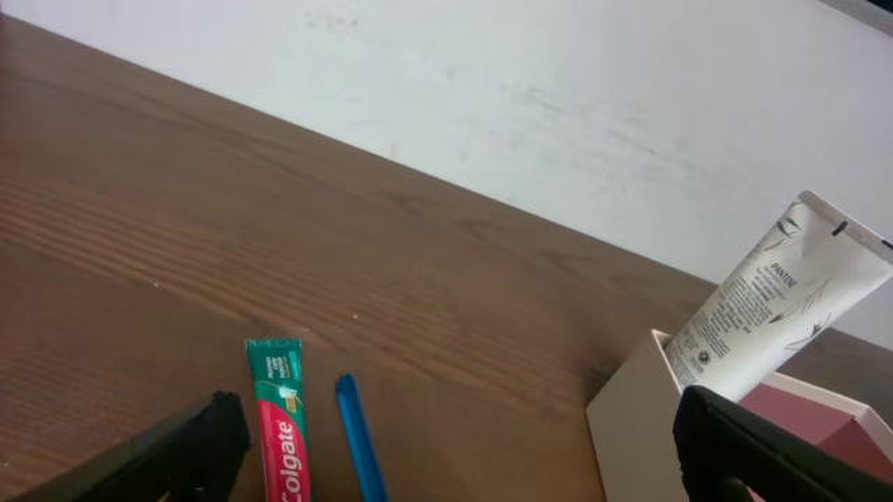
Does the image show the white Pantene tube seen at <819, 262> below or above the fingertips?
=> Above
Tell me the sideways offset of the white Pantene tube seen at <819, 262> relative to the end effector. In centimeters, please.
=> Right 19.8cm
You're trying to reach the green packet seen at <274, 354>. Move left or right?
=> Left
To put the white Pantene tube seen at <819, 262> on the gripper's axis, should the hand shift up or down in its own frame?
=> Down
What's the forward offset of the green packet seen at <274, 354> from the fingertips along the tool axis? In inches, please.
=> 6.1in
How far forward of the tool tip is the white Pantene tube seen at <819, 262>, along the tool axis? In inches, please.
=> 5.6in
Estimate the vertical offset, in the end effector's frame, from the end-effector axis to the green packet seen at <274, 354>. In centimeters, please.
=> Down 11.0cm
